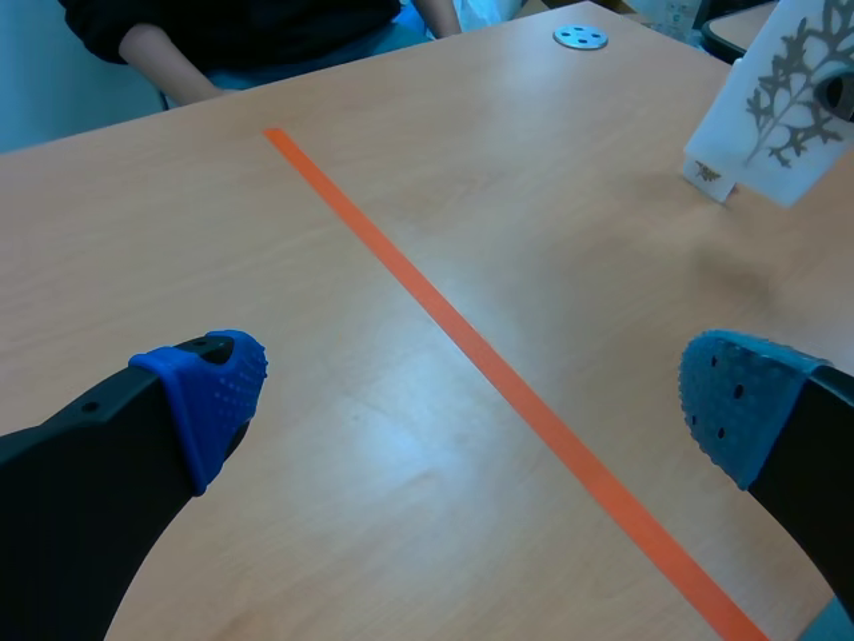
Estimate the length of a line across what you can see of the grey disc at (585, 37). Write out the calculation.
True size ≈ 7.9 cm
Edge pixels: (554, 37), (607, 37)
Size in the image = 607 - 554 = 53 px
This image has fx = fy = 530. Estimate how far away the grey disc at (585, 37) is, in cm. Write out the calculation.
Distance = focal length · true size / size in the image = 530 · 7.9 / 53 = 79.0 cm
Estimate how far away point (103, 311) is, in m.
0.393
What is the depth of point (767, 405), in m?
0.088
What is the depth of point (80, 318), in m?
0.388
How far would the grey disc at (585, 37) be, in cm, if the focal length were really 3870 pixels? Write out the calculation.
Distance = focal length · true size / size in the image = 3870 · 7.9 / 53 = 576.8 cm
